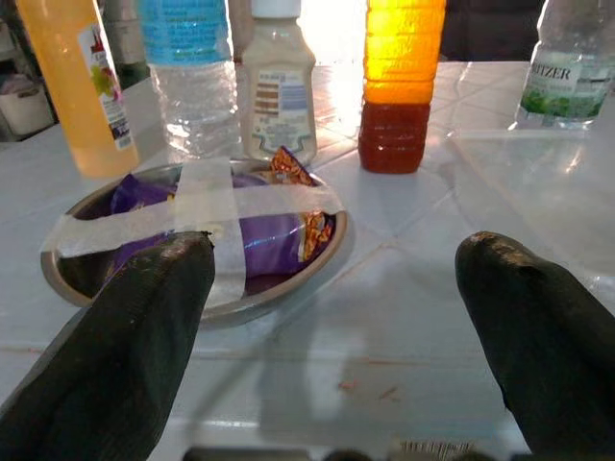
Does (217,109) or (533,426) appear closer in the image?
(533,426)

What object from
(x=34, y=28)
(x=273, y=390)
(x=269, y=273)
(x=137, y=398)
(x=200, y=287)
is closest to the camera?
(x=137, y=398)

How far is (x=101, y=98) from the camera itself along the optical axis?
312mm

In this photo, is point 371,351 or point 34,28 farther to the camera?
point 34,28

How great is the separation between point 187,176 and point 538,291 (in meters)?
0.238

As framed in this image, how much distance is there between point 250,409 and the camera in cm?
16.0

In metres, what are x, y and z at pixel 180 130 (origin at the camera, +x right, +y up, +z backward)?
(-0.099, 0.075, -0.292)

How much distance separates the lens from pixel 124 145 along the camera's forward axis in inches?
13.39

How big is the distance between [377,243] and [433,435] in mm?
123

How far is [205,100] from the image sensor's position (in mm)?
285

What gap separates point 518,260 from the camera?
0.256ft

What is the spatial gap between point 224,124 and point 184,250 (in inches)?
9.41

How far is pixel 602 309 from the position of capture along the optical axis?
6.5cm

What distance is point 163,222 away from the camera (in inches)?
8.39

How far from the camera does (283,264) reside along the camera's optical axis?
207mm

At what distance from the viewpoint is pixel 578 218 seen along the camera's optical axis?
0.274 metres

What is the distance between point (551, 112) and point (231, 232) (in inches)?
11.17

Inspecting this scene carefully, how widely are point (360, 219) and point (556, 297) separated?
8.38 inches

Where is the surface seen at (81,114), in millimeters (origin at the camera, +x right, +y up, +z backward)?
(-184, 92, -310)

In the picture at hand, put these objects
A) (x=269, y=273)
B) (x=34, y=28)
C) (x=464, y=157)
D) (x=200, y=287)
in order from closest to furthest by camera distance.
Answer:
(x=200, y=287), (x=269, y=273), (x=34, y=28), (x=464, y=157)

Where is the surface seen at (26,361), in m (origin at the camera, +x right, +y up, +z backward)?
(-0.131, -0.060, -0.178)

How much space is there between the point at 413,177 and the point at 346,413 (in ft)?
0.751

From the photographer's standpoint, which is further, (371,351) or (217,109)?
(217,109)
